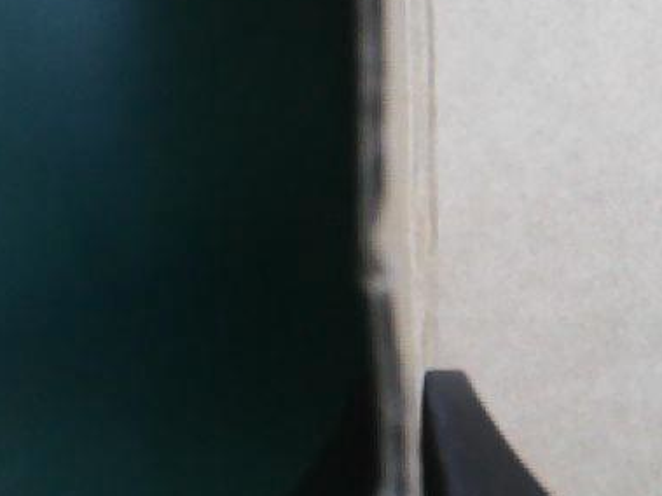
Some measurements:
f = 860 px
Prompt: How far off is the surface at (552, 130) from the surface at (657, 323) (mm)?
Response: 53

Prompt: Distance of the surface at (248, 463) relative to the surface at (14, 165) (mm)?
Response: 69

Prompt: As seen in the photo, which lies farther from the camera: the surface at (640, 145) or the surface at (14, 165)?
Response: surface at (640, 145)

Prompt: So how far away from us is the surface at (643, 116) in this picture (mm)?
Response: 177

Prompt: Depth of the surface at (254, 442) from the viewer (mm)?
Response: 168

